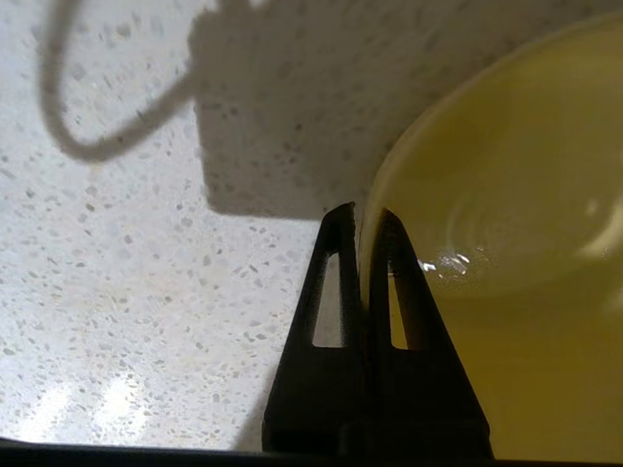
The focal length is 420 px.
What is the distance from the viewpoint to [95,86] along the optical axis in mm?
123

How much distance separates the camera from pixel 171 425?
212mm

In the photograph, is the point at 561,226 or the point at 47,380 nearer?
the point at 561,226

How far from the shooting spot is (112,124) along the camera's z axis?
0.129 meters

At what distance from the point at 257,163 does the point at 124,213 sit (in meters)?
0.051

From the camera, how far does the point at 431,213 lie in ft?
0.435

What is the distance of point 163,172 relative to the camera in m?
0.137

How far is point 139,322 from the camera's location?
17.4 cm

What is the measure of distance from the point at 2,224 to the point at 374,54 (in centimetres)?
14.1

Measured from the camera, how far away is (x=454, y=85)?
0.117 metres

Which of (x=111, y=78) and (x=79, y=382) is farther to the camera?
(x=79, y=382)

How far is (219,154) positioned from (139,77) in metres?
0.031

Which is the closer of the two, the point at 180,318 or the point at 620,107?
the point at 620,107

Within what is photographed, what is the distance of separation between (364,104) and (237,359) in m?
0.121

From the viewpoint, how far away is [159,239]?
151mm

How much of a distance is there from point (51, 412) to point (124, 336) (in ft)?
0.253

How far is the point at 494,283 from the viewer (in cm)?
14.6

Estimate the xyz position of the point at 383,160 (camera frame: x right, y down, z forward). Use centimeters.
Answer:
(2.2, -2.2, 12.9)

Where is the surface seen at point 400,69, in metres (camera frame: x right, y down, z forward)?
(0.025, -0.046, 0.117)

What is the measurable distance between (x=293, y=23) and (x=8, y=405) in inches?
8.97

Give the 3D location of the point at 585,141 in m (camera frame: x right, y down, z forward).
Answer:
(0.078, -0.026, 0.119)
